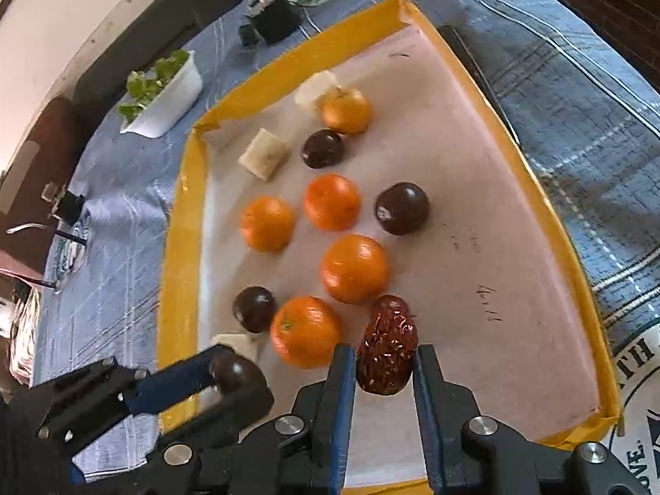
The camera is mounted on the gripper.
distance between the pale cut fruit chunk @ (x=267, y=151) and the yellow-rimmed tray @ (x=492, y=280) = 0.187 m
the orange @ (x=356, y=261) span across = 0.034 m
depth order the orange @ (x=356, y=261) vs the pale cut fruit chunk @ (x=267, y=151) - farther = the pale cut fruit chunk
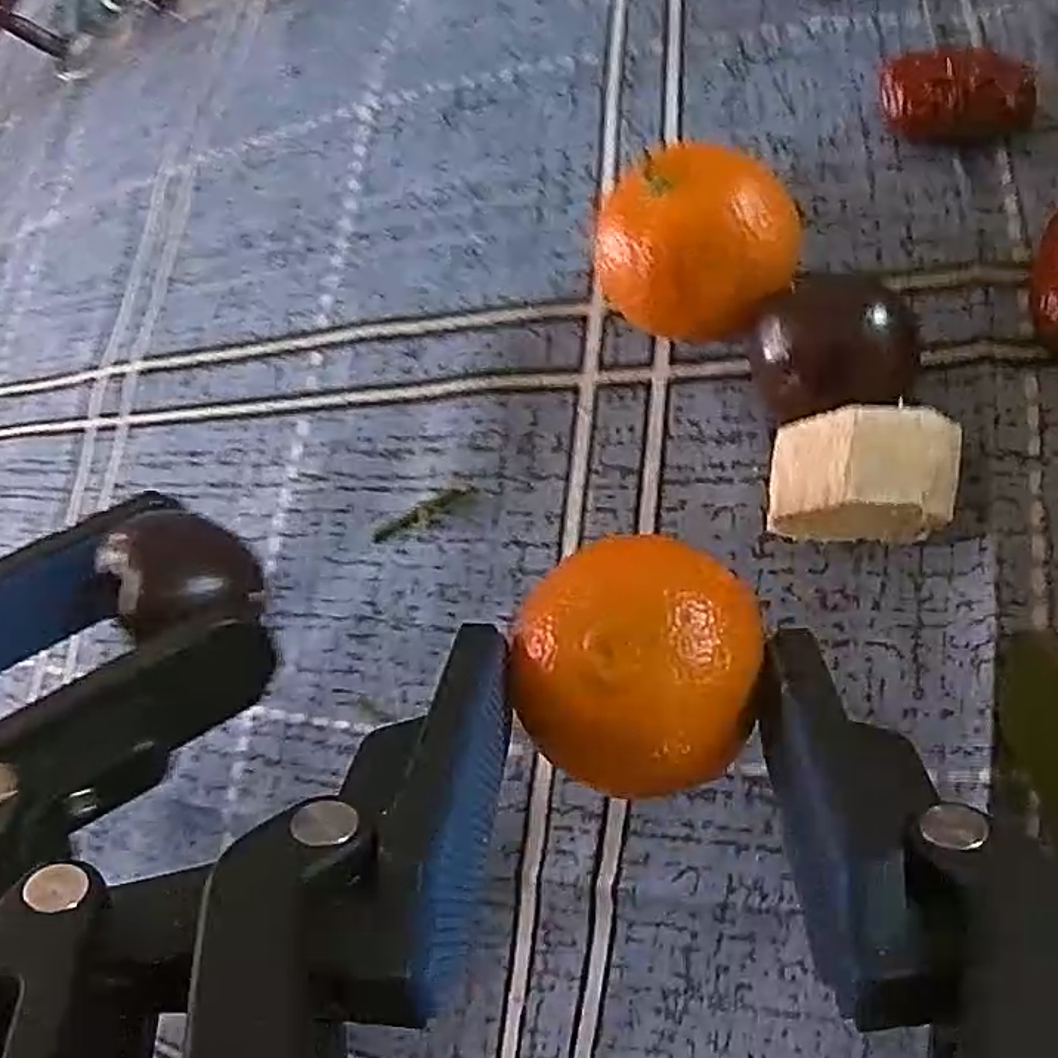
distance between the green leaf @ (x=1054, y=705) and the orange @ (x=636, y=652) = 0.070 m
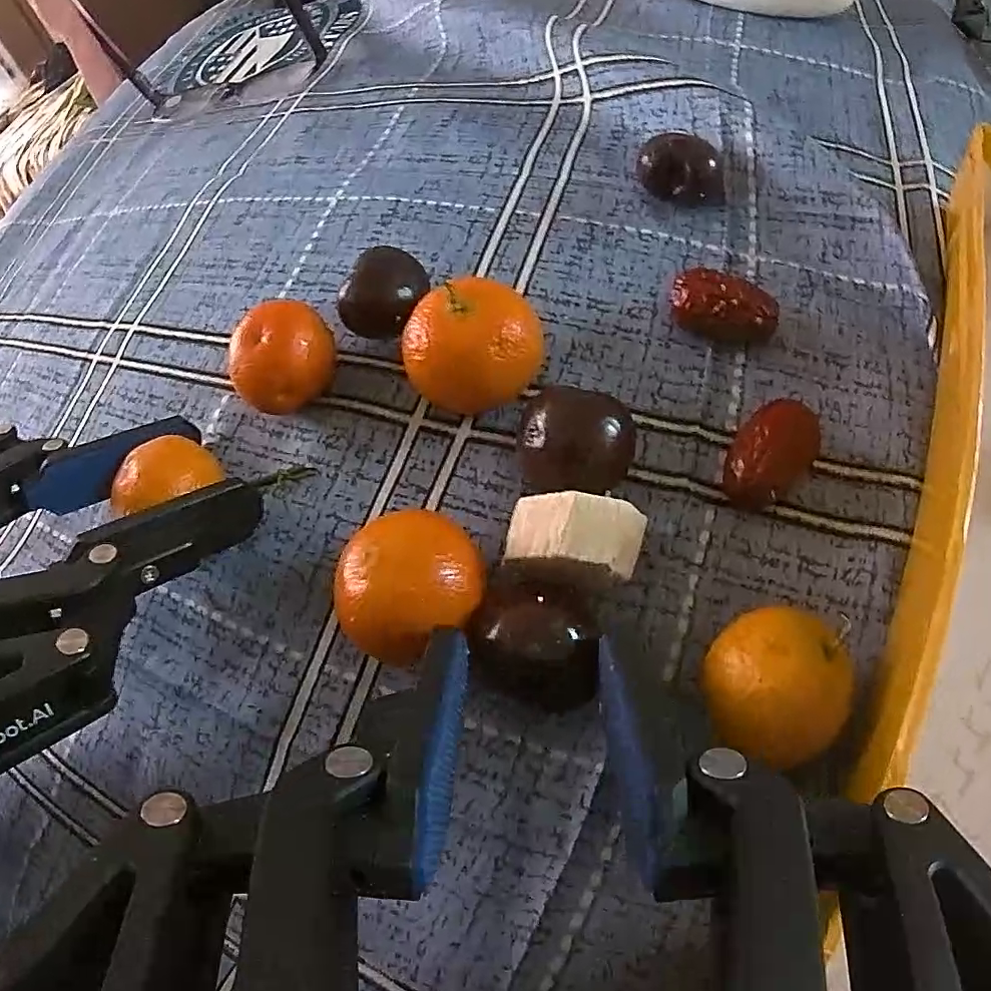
distance between the pale cut fruit chunk @ (x=582, y=537) and the orange @ (x=471, y=343) = 0.056 m
